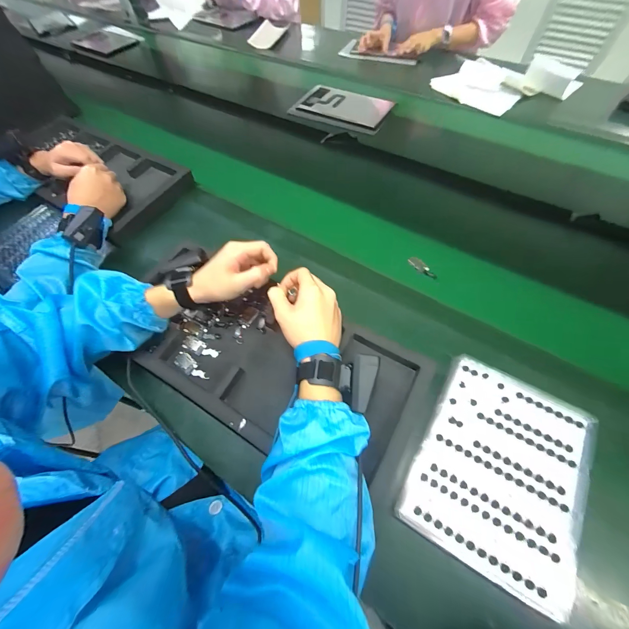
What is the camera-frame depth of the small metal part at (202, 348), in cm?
44.4
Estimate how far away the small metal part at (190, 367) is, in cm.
43.0
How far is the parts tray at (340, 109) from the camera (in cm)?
81.5
